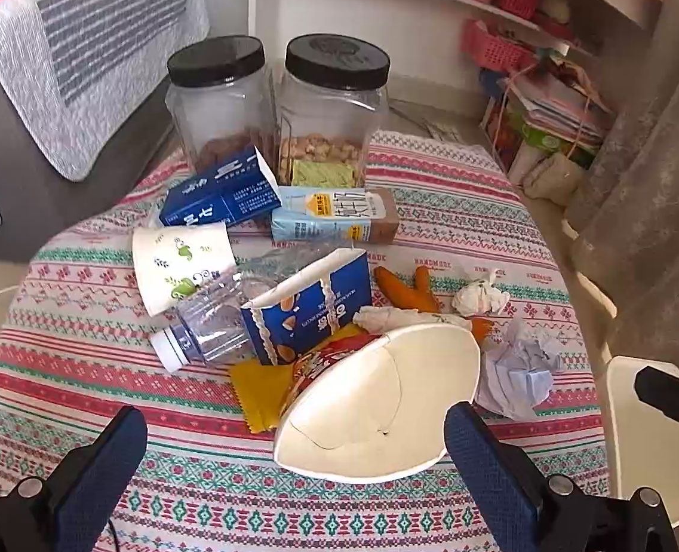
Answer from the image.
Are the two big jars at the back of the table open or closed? Both jars are closed with black lids.
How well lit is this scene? Fairly bright, with soft, even light
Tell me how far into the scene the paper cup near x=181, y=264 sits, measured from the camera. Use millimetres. approximately 266 mm
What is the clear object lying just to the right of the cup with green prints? It is a transparent plastic bottle with a white cap.
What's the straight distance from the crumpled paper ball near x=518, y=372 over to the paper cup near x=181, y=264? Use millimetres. approximately 278 mm
